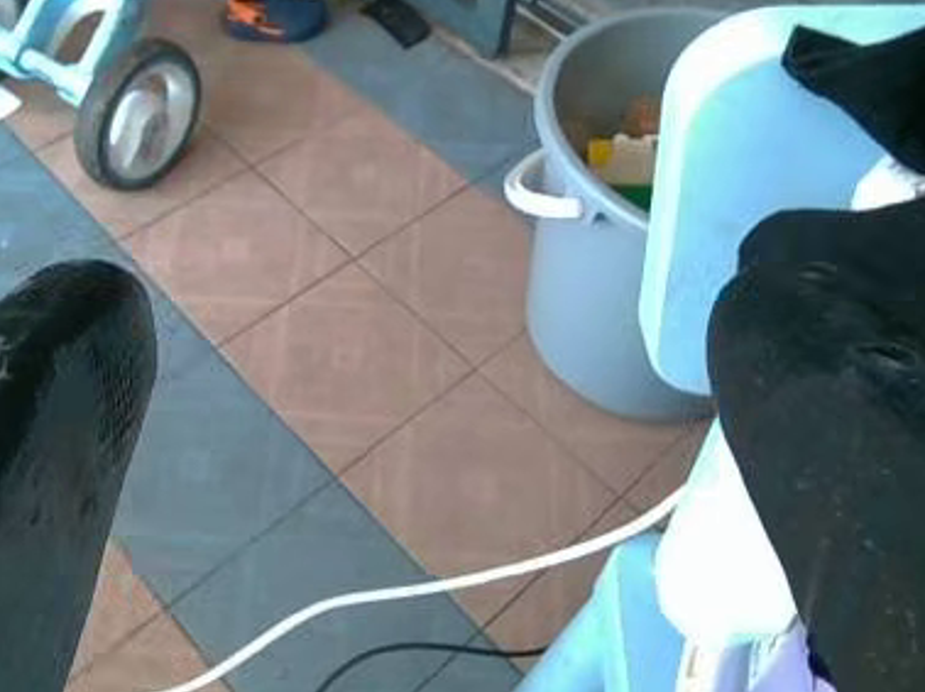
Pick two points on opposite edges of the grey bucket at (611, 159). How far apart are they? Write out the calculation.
Real span ~ 37.6 cm
Edges: (602, 408), (617, 17)
Span in the image = sqrt((617 - 602)**2 + (408 - 17)**2) = 391 px
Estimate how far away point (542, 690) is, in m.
0.749
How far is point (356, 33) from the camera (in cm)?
133.6
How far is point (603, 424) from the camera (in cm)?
99.0
